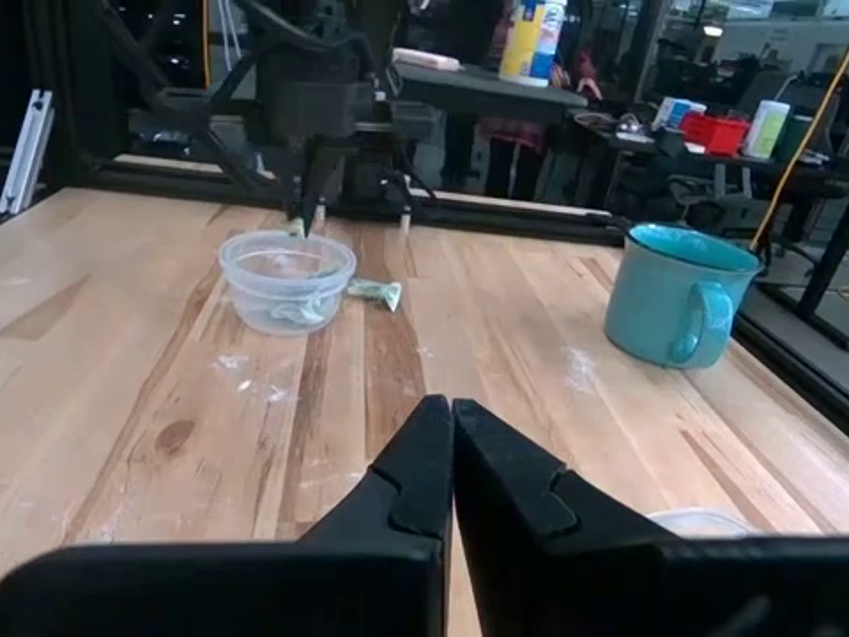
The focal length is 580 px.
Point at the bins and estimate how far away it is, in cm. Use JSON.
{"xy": [717, 135], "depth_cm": 239.4}
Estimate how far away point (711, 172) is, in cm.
252.1
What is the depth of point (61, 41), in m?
0.622
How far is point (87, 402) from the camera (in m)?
0.344
